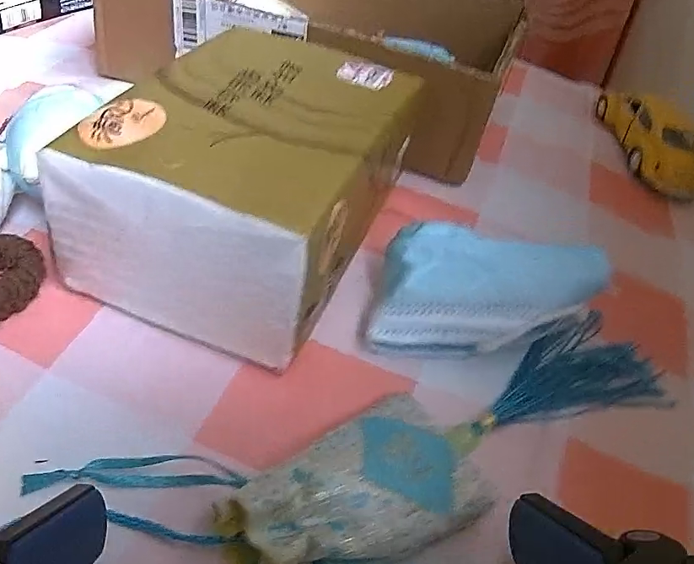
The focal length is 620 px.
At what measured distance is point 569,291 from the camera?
20.8cm

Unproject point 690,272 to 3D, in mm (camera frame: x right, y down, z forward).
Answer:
(184, -9, 301)

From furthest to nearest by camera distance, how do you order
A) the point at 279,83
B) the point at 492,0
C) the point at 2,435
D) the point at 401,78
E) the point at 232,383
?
the point at 492,0, the point at 401,78, the point at 279,83, the point at 232,383, the point at 2,435

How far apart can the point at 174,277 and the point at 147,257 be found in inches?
0.42

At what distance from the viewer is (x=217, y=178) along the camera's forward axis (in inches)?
6.95

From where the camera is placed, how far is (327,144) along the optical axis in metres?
0.20

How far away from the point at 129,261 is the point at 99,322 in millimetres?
29

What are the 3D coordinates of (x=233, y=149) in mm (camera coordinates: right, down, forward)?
(-34, -41, 188)

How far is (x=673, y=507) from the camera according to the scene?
18.8 centimetres

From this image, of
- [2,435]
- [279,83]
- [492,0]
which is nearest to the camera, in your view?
[2,435]

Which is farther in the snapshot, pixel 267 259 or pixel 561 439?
pixel 561 439

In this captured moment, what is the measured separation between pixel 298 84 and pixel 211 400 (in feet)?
0.39

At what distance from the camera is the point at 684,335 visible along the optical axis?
0.851ft

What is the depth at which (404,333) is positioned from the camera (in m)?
0.21

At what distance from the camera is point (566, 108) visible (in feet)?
1.40

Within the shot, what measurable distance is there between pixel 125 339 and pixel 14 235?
0.06 metres

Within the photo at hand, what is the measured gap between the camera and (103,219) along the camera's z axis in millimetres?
185

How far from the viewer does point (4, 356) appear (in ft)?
0.61

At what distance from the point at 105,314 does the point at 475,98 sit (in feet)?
0.60

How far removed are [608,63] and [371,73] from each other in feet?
2.35

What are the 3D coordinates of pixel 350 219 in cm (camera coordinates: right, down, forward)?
(0.1, -2.1, 21.0)

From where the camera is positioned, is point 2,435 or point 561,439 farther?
point 561,439

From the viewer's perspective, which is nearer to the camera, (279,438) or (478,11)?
(279,438)
